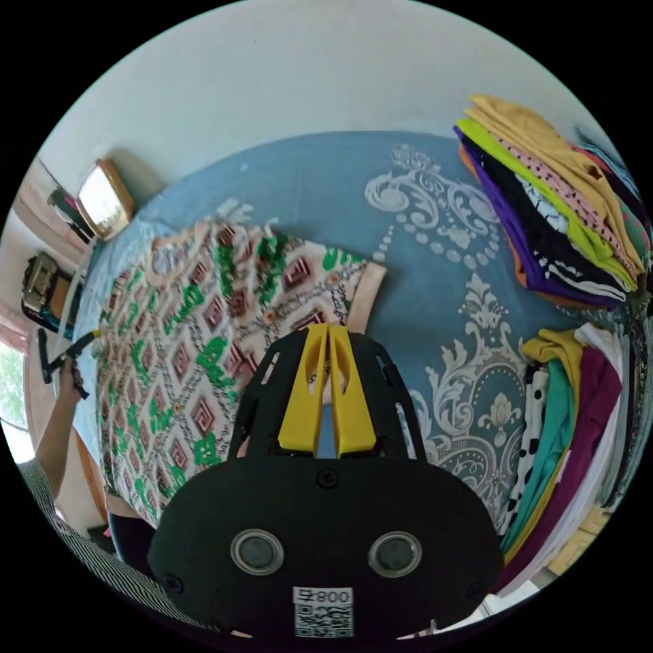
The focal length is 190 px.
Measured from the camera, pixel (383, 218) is 29.7 centimeters away.
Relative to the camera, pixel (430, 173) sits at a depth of 32.0 centimeters.
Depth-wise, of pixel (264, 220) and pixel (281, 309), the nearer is pixel (281, 309).
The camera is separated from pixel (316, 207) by 32.7 centimeters.
